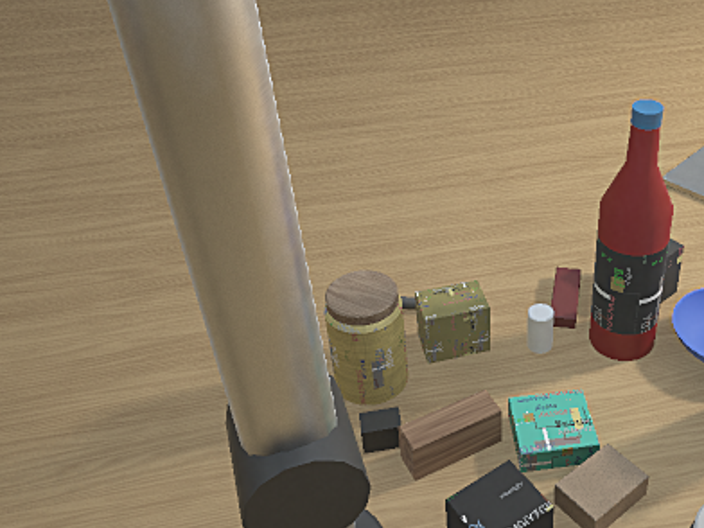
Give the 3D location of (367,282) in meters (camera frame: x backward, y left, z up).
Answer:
(-0.872, -0.017, -0.019)

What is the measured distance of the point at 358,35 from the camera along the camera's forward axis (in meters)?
1.696

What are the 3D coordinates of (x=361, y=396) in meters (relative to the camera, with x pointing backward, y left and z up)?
(-0.899, -0.013, -0.137)

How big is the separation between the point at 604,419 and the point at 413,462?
0.681 ft

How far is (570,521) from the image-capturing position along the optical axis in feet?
2.525

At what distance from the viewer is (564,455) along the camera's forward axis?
80.6 cm

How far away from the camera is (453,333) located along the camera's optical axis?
92.9 centimetres

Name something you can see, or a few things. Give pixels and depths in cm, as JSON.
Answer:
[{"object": "jar", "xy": [367, 336], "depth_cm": 84.7}, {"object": "box", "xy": [552, 430], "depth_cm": 82.0}]

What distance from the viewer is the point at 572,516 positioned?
0.768m

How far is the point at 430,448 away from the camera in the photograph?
810 millimetres

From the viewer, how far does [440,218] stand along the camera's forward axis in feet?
3.837

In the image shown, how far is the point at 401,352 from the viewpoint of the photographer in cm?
88.8
